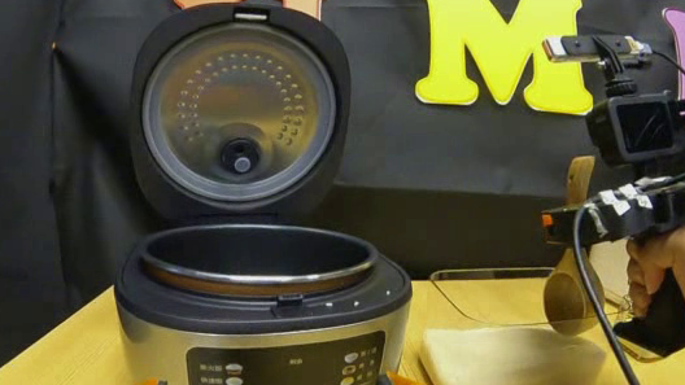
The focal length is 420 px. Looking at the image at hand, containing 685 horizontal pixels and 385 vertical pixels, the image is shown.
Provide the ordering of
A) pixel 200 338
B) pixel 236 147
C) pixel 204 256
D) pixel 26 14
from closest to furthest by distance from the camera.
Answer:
pixel 200 338, pixel 204 256, pixel 236 147, pixel 26 14

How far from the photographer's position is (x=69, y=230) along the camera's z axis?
65.0cm

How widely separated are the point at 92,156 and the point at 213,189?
0.448 meters

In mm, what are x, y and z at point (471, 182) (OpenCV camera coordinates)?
(205, -20, 629)

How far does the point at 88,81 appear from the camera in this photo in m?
0.619

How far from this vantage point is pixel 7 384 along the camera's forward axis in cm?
23.3

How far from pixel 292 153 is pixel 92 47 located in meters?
0.531

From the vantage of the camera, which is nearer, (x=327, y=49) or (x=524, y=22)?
(x=327, y=49)

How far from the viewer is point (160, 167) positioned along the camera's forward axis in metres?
0.350

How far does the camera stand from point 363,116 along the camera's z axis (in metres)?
0.630

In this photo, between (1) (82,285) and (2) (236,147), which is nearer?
(2) (236,147)

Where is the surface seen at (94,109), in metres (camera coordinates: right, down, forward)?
(-0.443, -0.180, 0.634)

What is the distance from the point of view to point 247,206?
0.384 metres

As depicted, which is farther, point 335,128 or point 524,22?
point 524,22

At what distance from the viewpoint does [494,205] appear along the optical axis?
2.087 ft

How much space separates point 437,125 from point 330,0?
298mm

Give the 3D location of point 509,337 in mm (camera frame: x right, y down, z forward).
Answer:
(171, 159, 363)

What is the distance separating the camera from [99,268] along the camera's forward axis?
0.673 metres

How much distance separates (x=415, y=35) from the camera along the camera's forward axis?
2.029 feet

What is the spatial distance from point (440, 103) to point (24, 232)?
766 mm

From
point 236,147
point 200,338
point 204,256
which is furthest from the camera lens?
point 236,147

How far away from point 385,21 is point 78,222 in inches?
27.17

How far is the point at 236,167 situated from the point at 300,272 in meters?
0.128
